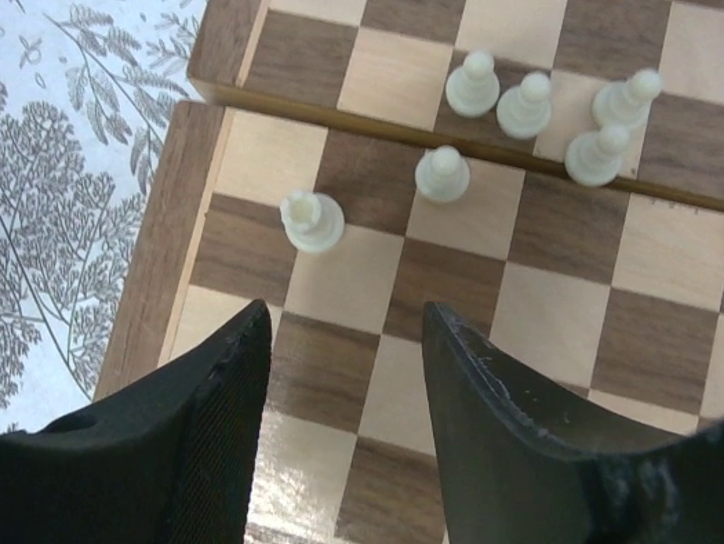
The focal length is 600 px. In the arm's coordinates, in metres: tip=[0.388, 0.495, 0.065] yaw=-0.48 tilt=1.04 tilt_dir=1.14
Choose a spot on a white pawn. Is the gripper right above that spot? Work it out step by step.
White pawn: at (472, 83)
Going straight down, the gripper lands at: (357, 320)
Error right in the picture ≈ 0.035 m
Error up in the picture ≈ 0.065 m
Picture right, in the arm's axes = (cos(yaw), sin(yaw)) = (cos(-0.48), sin(-0.48)) = (0.887, -0.462)
Picture up, in the arm's axes = (-sin(yaw), cos(yaw)) = (0.462, 0.887)
Move = error right × picture right + error up × picture up = 0.035 × (0.887, -0.462) + 0.065 × (0.462, 0.887) = (0.061, 0.041) m
Goal = tip + move = (0.388, 0.495) + (0.061, 0.041) = (0.449, 0.536) m
Length of the move = √(0.061² + 0.041²) = 0.073 m
Lined up (within 0.02 m)? 0.073 ≥ 0.02, so no
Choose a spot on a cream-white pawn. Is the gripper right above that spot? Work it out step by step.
Cream-white pawn: at (622, 98)
Going straight down, the gripper lands at: (357, 320)
Error right in the picture ≈ 0.077 m
Error up in the picture ≈ 0.060 m
Picture right, in the arm's axes = (cos(yaw), sin(yaw)) = (cos(-0.48), sin(-0.48)) = (0.887, -0.462)
Picture up, in the arm's axes = (-sin(yaw), cos(yaw)) = (0.462, 0.887)
Move = error right × picture right + error up × picture up = 0.077 × (0.887, -0.462) + 0.060 × (0.462, 0.887) = (0.096, 0.018) m
Goal = tip + move = (0.388, 0.495) + (0.096, 0.018) = (0.484, 0.513) m
Length of the move = √(0.096² + 0.018²) = 0.098 m
Lined up (within 0.02 m)? 0.098 ≥ 0.02, so no
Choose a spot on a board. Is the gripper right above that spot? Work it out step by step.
Board: at (695, 312)
Going straight down, the gripper lands at: (357, 320)
Error right in the picture ≈ 0.097 m
Error up in the picture ≈ 0.001 m
Picture right, in the arm's axes = (cos(yaw), sin(yaw)) = (cos(-0.48), sin(-0.48)) = (0.887, -0.462)
Picture up, in the arm's axes = (-sin(yaw), cos(yaw)) = (0.462, 0.887)
Move = error right × picture right + error up × picture up = 0.097 × (0.887, -0.462) + 0.001 × (0.462, 0.887) = (0.087, -0.044) m
Goal = tip + move = (0.388, 0.495) + (0.087, -0.044) = (0.475, 0.451) m
Length of the move = √(0.087² + (-0.044)²) = 0.097 m
Lined up (within 0.02 m)? 0.097 ≥ 0.02, so no
